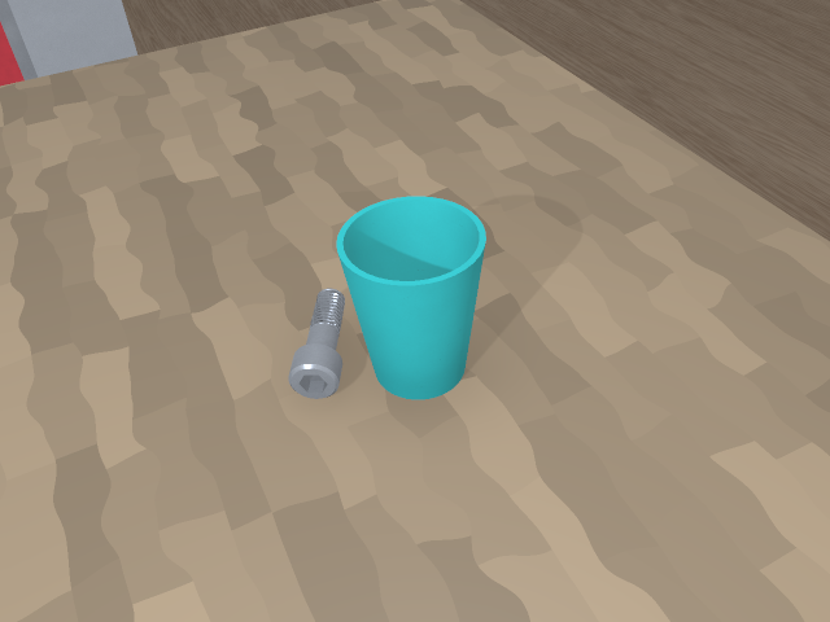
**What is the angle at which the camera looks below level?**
42°.

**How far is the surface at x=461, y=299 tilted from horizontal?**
83°.

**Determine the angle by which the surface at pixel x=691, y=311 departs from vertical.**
90°.

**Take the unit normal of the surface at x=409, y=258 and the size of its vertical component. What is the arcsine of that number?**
7°.

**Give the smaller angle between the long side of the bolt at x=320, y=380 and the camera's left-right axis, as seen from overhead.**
87°.

